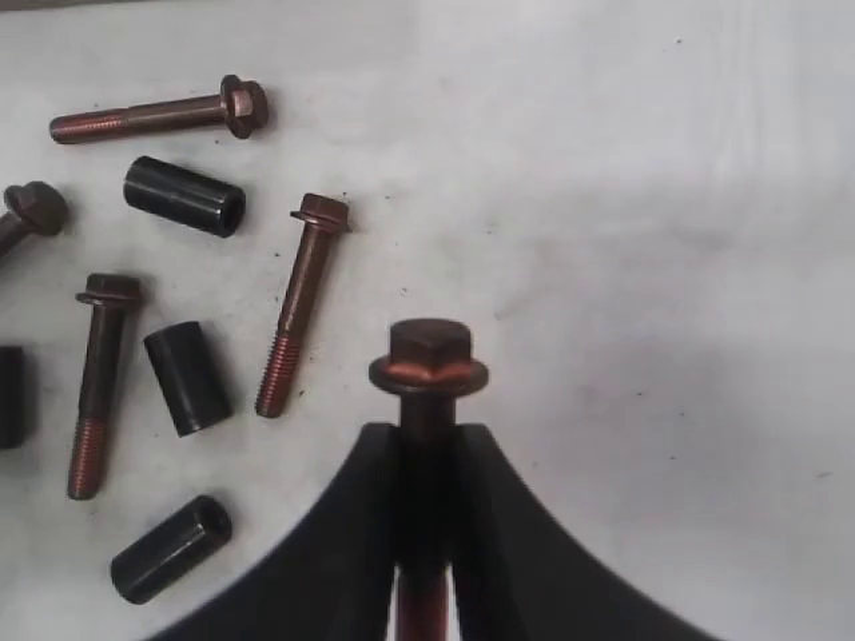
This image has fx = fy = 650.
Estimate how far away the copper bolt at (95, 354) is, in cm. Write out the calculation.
Actual span ≈ 7.1 cm
Edge pixels: (67, 490), (113, 275)
Span in pixels = √((113 - 67)² + (490 - 275)²) = 220 px
Distance from the camera = focal length × actual span / span in pixels = 650 × 7.1 / 220 = 21.0 cm
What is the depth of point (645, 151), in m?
0.214
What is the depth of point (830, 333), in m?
0.206
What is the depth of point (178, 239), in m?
0.223
